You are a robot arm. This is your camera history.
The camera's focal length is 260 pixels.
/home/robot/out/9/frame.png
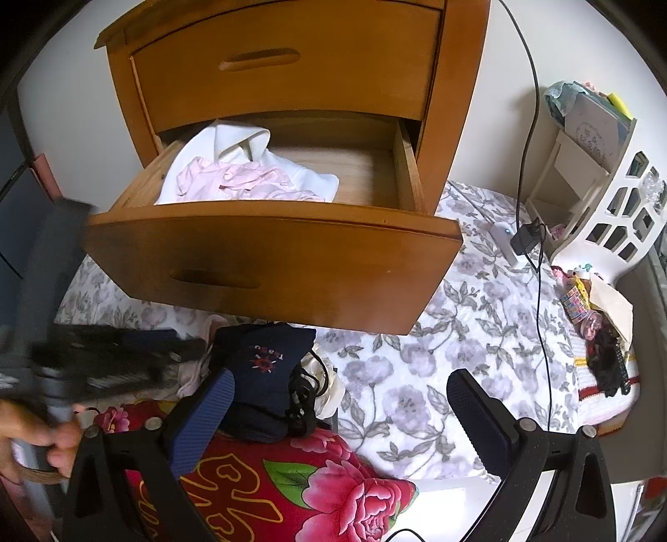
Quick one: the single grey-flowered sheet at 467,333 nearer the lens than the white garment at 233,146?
No.
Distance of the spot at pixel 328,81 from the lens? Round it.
Approx. 21cm.
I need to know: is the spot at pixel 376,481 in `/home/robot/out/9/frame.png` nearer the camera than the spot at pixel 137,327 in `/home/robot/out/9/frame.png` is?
Yes.
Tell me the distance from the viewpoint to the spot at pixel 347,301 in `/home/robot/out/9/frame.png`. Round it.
Approx. 21cm.
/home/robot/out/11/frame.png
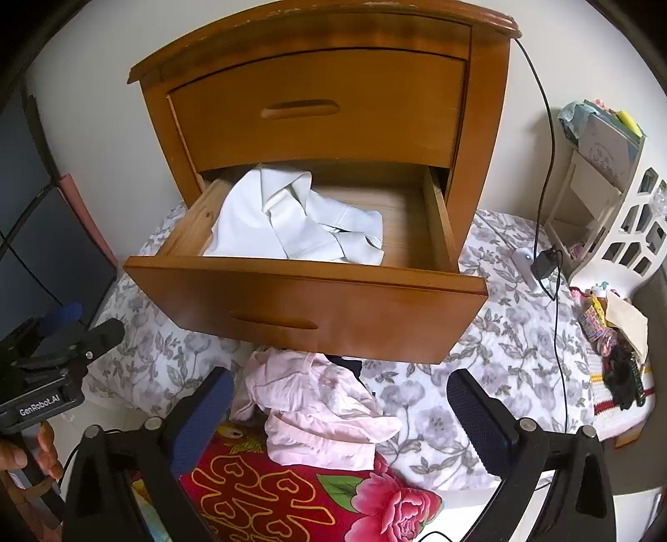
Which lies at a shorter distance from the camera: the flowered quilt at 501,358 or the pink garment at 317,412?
The pink garment.
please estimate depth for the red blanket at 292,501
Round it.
Approx. 17cm.
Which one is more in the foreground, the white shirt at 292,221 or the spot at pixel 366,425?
The spot at pixel 366,425.
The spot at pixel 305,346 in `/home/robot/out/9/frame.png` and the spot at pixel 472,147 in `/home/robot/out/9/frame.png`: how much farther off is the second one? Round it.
Approx. 25cm.
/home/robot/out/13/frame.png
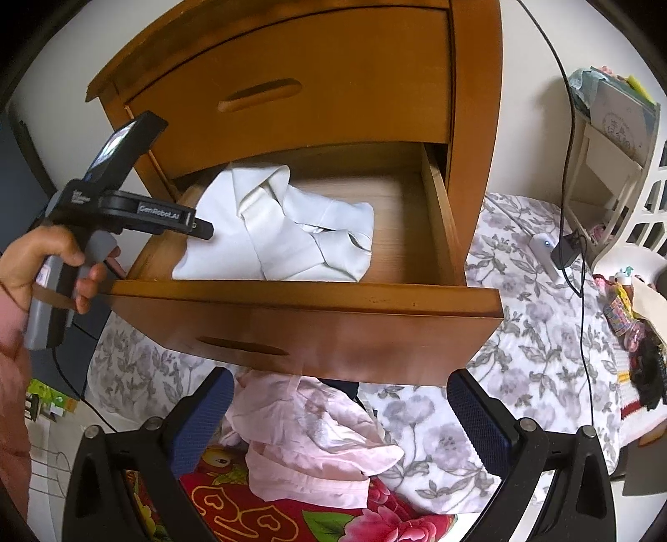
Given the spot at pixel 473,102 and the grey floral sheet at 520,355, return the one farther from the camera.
The grey floral sheet at 520,355.
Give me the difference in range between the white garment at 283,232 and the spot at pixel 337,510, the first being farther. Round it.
Approx. 11cm.
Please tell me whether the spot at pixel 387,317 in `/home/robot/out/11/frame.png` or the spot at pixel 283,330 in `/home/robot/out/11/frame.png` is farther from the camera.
The spot at pixel 283,330 in `/home/robot/out/11/frame.png`.
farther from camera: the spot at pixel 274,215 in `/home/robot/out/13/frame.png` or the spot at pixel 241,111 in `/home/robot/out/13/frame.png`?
The spot at pixel 274,215 in `/home/robot/out/13/frame.png`.
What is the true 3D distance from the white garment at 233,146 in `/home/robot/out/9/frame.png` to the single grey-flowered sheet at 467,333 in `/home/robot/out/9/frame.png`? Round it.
Approx. 46cm.
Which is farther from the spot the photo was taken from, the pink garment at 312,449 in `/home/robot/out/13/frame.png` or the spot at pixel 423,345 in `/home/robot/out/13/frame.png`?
The pink garment at 312,449 in `/home/robot/out/13/frame.png`.
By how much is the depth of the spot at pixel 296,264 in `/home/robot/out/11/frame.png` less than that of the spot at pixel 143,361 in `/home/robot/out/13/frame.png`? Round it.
24cm.
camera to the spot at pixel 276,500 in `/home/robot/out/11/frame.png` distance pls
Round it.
Approx. 17cm.
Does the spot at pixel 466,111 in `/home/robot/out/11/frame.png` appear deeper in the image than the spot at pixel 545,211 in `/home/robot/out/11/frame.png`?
No.
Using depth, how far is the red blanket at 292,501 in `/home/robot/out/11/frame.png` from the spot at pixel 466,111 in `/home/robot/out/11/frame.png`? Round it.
Approx. 43cm.
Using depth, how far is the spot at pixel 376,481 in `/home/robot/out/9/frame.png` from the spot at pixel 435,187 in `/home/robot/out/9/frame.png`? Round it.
Approx. 36cm.
